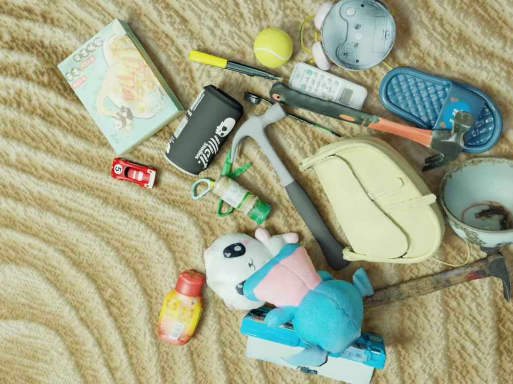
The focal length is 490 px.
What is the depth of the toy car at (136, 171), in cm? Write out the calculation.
Edges: (111, 166), (155, 178)
Real size: about 8.3 cm
Size in the image = sqrt((155 - 111)^2 + (178 - 166)^2) = 46 px
Distance = focal length * real size / size in the image = 490 * 8.3 / 46 = 88.4 cm
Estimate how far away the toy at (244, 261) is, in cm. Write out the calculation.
Edges: (212, 243), (297, 243)
Real size: about 14.9 cm
Size in the image = 297 - 212 = 85 px
Distance = focal length * real size / size in the image = 490 * 14.9 / 85 = 85.9 cm
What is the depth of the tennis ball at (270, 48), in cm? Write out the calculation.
Edges: (273, 27), (273, 68)
Real size: about 6.8 cm
Size in the image = 68 - 27 = 41 px
Distance = focal length * real size / size in the image = 490 * 6.8 / 41 = 81.3 cm
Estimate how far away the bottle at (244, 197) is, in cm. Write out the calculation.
Edges: (214, 181), (267, 217)
Real size: about 11.2 cm
Size in the image = sqrt((267 - 214)^2 + (217 - 181)^2) = 64 px
Distance = focal length * real size / size in the image = 490 * 11.2 / 64 = 85.8 cm
